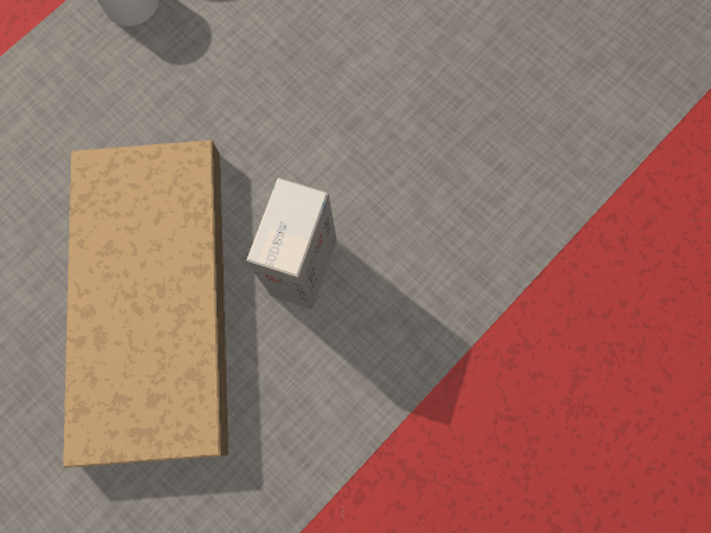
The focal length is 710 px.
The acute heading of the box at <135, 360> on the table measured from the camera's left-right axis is 86°.
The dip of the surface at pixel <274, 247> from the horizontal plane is 0°.
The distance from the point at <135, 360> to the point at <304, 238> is 11 centimetres.
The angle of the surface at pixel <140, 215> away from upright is 90°.
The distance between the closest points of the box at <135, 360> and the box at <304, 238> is 2 centimetres.
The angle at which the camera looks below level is 76°.
